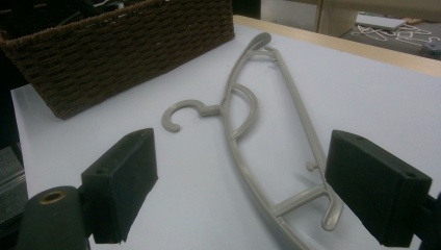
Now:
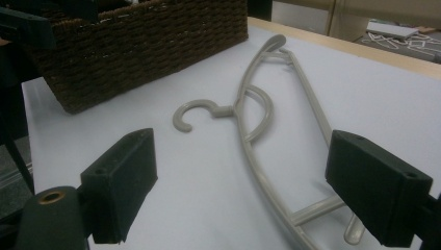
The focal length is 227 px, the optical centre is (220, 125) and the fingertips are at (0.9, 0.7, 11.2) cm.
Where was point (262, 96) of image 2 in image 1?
[247, 94]
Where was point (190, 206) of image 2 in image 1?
[180, 204]
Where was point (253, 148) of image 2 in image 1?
[238, 145]
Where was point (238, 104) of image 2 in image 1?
[224, 103]
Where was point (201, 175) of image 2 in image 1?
[189, 173]
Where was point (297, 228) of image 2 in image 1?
[279, 219]
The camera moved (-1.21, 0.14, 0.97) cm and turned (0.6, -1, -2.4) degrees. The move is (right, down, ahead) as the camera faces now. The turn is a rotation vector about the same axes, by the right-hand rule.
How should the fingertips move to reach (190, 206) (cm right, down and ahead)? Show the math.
In image 1: (180, 204)
Lens distortion: small, but the shift is too small to rely on once the turn is undone
Depth by eye ≈ 21.2 cm
Right of the camera ≈ -2.7 cm
Down from the camera ≈ 7.7 cm
From the fingertips = (right, down, depth) - fingertips = (-2.7, 7.7, 21.2) - (0.9, 0.7, 11.2) = (-3.6, 7.0, 10.0) cm
Between the fingers? no
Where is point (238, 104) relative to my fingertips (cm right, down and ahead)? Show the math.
In image 1: (224, 103)
Lens distortion: small
Corrected for the turn = (224, 103) rotated by (-0.6, 1, 2.4) degrees = (229, 106)
Shift in x = 229 - 238 = -9 px, too small to triangulate
Depth by eye ≈ 31.0 cm
Right of the camera = (x - centre x) · depth / focal length = (238 - 220) · 31.0 / 227 = 2.5 cm
Down from the camera = (y - centre y) · depth / focal length = (104 - 125) · 31.0 / 227 = -2.9 cm
From the fingertips = (right, down, depth) - fingertips = (2.5, -2.9, 31.0) - (0.9, 0.7, 11.2) = (1.6, -3.6, 19.8) cm
Between the fingers? no
